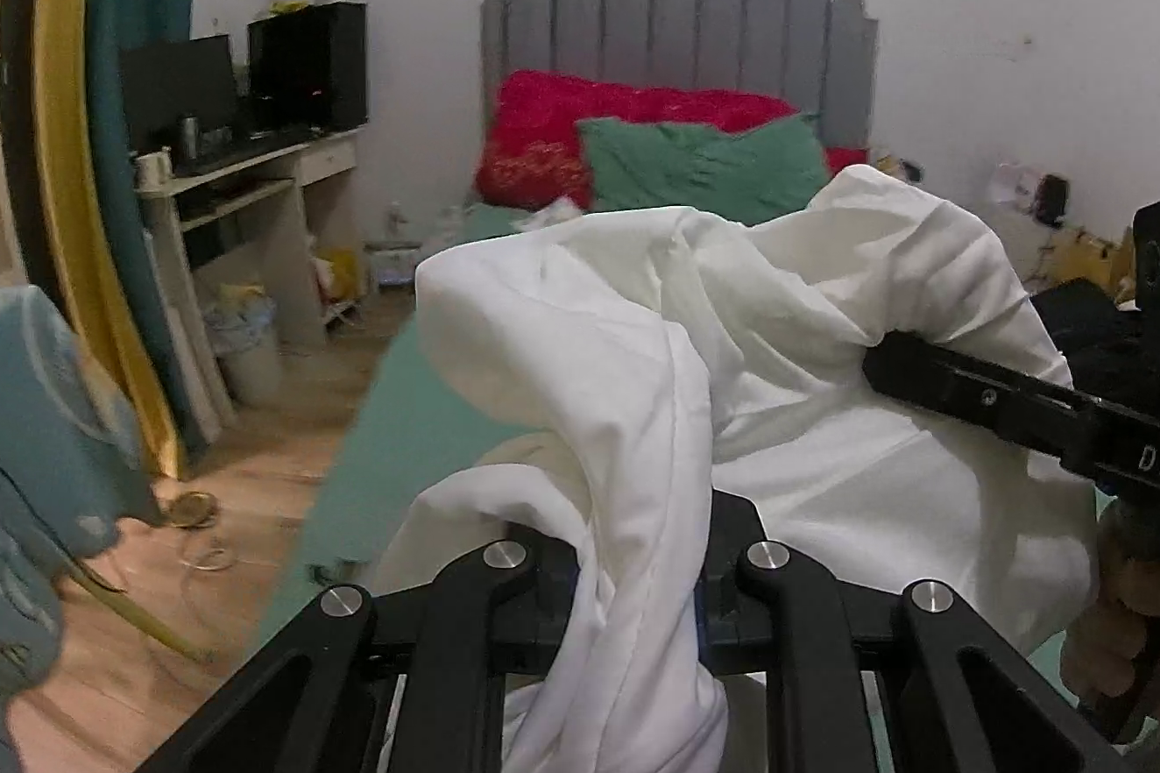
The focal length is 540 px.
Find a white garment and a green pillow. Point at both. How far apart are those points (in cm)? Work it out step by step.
White garment: at (680, 351), depth ≈ 10.5 cm
Green pillow: at (753, 177), depth ≈ 129.8 cm
Gap in the image plane ≈ 44.2 cm
Depth gap = 129.8 − 10.5 = 119.3 cm
Distance = √(gap in the image plane² + depth gap²) = √(44.2² + 119.3²) = 127.2 cm
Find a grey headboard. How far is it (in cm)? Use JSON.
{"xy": [631, 10], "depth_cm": 168.3}
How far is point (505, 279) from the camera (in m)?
0.114
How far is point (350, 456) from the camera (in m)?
0.578
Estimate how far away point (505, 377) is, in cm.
10.2
